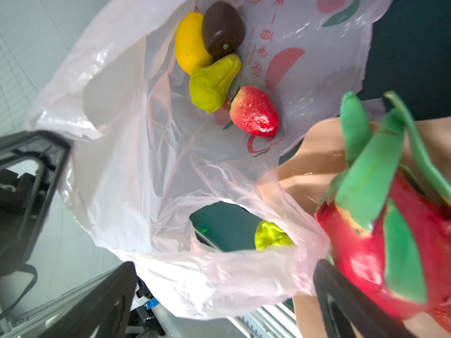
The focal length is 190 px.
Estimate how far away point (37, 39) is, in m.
0.415
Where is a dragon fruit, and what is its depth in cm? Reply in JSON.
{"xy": [395, 251], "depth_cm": 12.7}
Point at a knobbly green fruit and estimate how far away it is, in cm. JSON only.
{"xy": [211, 79], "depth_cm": 28.2}
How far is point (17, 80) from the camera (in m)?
0.412
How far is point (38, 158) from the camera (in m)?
0.109
